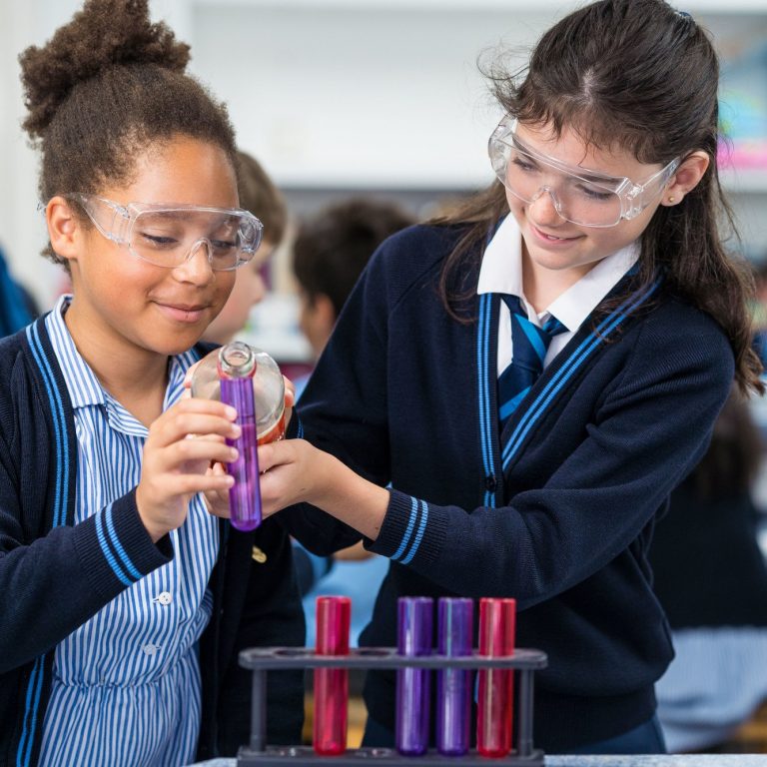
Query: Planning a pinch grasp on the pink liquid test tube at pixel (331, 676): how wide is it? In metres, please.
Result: 0.02 m
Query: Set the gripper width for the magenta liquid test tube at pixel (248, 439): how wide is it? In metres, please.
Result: 0.02 m
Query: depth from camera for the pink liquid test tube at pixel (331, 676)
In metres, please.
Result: 1.22 m
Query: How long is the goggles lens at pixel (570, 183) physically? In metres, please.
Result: 0.14 m
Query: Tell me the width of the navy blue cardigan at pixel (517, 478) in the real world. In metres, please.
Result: 0.43 m
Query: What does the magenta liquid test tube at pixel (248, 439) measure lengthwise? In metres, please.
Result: 0.14 m
